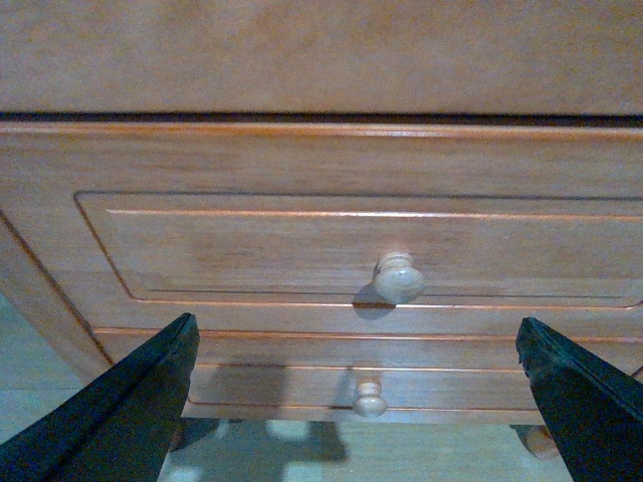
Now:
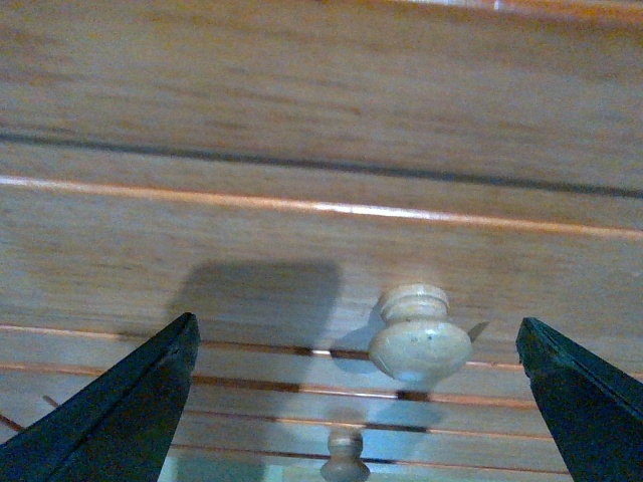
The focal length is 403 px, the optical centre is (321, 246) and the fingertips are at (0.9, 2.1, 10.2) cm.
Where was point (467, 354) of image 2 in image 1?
[422, 283]
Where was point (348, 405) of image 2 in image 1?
[366, 348]
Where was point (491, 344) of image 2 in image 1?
[447, 289]
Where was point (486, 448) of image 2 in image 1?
[472, 385]
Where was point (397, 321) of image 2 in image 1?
[384, 269]
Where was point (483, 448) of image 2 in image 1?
[469, 385]
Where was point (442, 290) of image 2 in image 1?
[409, 254]
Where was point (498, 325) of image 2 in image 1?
[446, 274]
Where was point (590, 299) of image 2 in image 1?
[489, 254]
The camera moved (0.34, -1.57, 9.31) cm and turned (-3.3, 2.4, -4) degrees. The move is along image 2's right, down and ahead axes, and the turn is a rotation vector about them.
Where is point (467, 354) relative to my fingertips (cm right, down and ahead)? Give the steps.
Match in image 1: (422, 283)
Lens distortion: small
With the camera's turn undone = (422, 283) rotated by (3.3, -2.4, 4) degrees = (402, 266)
Shift in y = 266 − 354 = -88 px
Pixels from centre = 266 − 246 = 20 px
Depth = (focal length × move down − pixels from centre × move ahead) ÷ shift = (403 × (-1.57) − 20 × 9.31) ÷ (-88) = (-632.71 − 186.2) ÷ (-88) = -818.91 ÷ (-88) = 9.3 cm
Right of the camera = (x − centre x) × depth ÷ focal length = (467 − 321) × 9.3 ÷ 403 = 3.4 cm
Down from the camera = (y − centre y) × depth ÷ focal length = (354 − 246) × 9.3 ÷ 403 = 2.5 cm
Offset = (right, down, depth) − fingertips = (3.4, 2.5, 9.3) − (0.9, 2.1, 10.2) = (2.5, 0.4, -0.9) cm
Is that point where the fingertips would close? maybe
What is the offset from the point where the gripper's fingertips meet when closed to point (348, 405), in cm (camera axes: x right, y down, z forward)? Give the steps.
Match in image 1: (366, 348)
Lens distortion: small
With the camera's turn undone = (366, 348) rotated by (3.3, -2.4, 4) degrees = (342, 326)
Shift in y = 326 − 405 = -79 px
Pixels from centre = 326 − 246 = 80 px
Depth = (focal length × move down − pixels from centre × move ahead) ÷ shift = (403 × (-1.57) − 80 × 9.31) ÷ (-79) = (-632.71 − 744.8) ÷ (-79) = -1377.51 ÷ (-79) = 17.4 cm
Right of the camera = (x − centre x) × depth ÷ focal length = (348 − 321) × 17.4 ÷ 403 = 1.2 cm
Down from the camera = (y − centre y) × depth ÷ focal length = (405 − 246) × 17.4 ÷ 403 = 6.9 cm
Offset = (right, down, depth) − fingertips = (1.2, 6.9, 17.4) − (0.9, 2.1, 10.2) = (0.3, 4.8, 7.2) cm
Is that point where the fingertips would close? no
